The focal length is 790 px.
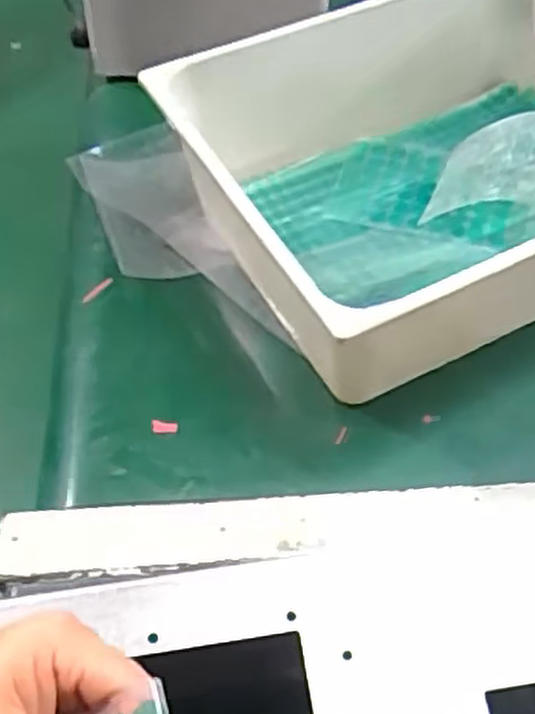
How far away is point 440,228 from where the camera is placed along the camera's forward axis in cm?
62.7

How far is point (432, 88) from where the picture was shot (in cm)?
70.4

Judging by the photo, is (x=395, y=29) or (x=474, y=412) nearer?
(x=474, y=412)

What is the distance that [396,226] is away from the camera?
62.8 centimetres

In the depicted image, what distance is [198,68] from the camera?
0.636 m

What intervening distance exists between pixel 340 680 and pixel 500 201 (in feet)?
1.394

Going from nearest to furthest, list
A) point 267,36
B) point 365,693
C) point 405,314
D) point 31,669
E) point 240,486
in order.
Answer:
point 31,669
point 365,693
point 405,314
point 240,486
point 267,36

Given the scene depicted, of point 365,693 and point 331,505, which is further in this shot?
point 331,505

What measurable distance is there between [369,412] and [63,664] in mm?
345

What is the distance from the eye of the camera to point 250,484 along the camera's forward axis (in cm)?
51.6

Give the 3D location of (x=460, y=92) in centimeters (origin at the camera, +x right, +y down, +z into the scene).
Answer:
(17.0, -22.9, 71.7)

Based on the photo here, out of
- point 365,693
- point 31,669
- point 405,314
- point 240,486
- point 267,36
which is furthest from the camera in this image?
point 267,36

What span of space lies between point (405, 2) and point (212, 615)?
0.527 meters

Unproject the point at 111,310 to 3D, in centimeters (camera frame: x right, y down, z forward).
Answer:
(-11.5, -3.3, 60.7)

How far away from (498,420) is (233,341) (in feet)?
0.658

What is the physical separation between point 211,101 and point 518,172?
24.6 centimetres

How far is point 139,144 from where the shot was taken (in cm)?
69.8

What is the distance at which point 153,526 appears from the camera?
50.8cm

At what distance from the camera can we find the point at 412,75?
2.254 ft

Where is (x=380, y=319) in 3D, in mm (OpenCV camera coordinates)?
(65, -20, 451)

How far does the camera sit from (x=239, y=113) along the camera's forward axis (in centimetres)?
68.1

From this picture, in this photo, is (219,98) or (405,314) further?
(219,98)

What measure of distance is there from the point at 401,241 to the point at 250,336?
0.141 m
